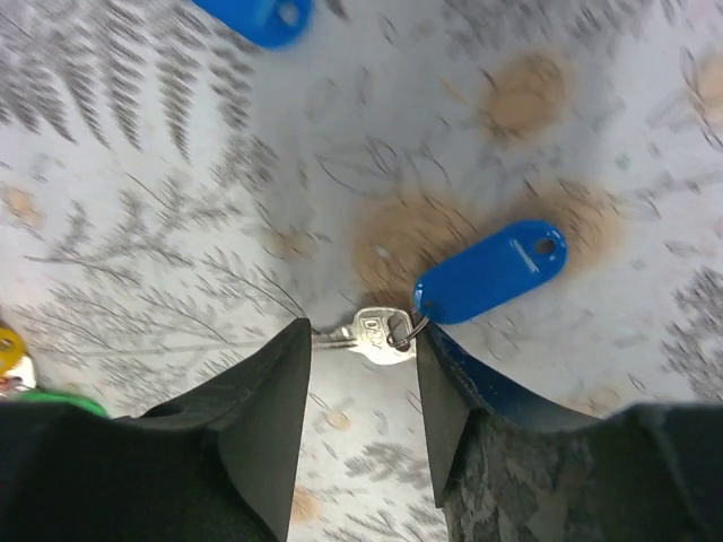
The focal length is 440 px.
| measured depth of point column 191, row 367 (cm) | 18 |
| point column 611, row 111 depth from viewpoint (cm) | 11 |
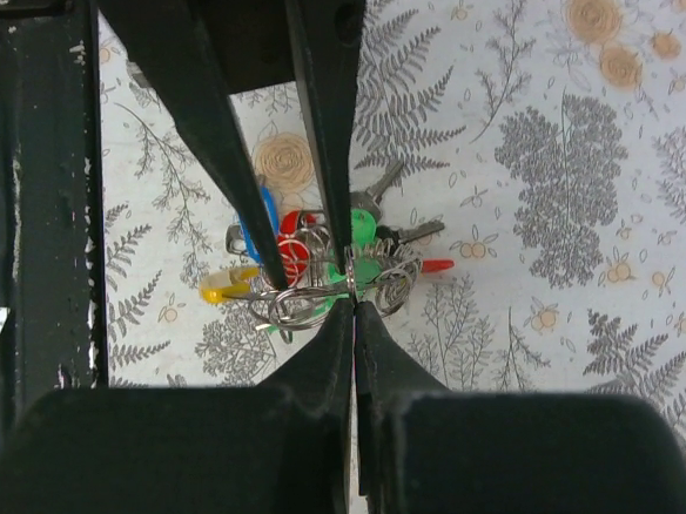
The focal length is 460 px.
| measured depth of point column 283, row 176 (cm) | 29 |
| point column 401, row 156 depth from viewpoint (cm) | 29 |
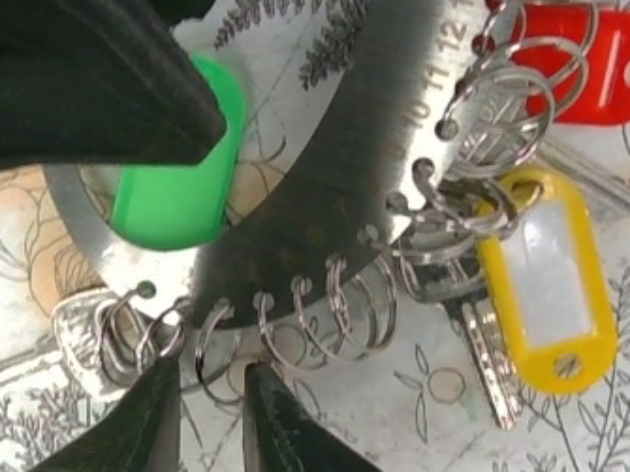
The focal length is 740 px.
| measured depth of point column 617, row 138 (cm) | 16 |
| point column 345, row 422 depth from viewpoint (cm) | 16 |
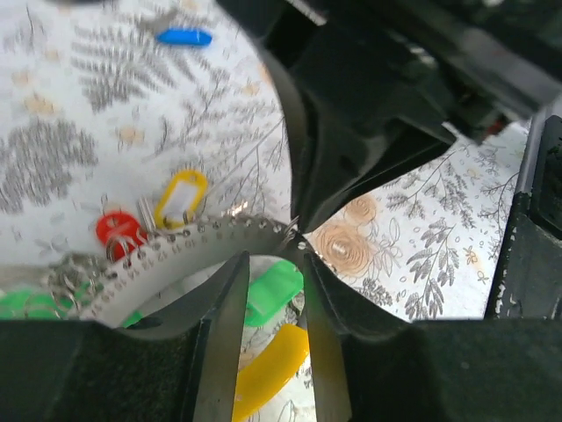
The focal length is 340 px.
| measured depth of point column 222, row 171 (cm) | 24 |
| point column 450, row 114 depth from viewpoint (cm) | 10 |
